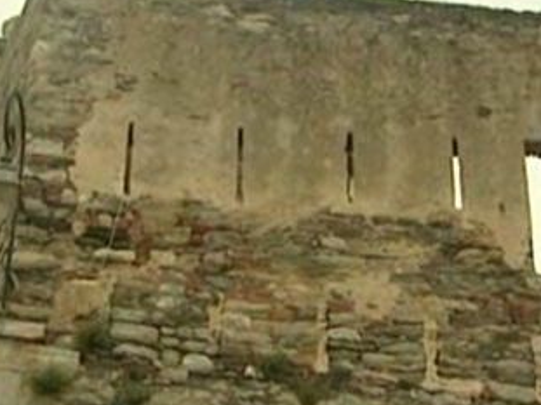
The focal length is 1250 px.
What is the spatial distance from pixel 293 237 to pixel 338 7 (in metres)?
1.83

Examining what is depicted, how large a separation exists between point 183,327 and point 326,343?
33.0 inches

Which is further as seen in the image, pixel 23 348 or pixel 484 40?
pixel 484 40

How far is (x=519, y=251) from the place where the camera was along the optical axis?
7.84 meters

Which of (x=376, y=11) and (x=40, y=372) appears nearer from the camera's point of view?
(x=40, y=372)

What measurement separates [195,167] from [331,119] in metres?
0.99

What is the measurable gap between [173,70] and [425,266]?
2.05 meters

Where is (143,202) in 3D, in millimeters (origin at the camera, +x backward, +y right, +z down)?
(-7602, -772, 0)

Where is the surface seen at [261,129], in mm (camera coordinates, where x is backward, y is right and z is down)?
(-7998, -56, -466)

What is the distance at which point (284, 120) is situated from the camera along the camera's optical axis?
318 inches

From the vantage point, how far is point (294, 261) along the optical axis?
24.9 ft

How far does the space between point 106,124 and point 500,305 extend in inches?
105

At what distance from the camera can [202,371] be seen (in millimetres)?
7079

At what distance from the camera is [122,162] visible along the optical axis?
25.3 ft

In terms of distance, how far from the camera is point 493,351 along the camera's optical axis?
748 cm

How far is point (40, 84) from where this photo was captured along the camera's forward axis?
7.87 metres

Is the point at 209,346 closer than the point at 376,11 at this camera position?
Yes

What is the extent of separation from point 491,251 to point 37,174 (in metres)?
2.82

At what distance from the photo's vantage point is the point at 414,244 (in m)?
7.76

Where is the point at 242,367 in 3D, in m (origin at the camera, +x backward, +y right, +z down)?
(-7.14, -0.16, 0.94)

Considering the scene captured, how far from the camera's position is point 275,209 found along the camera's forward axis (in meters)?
7.73
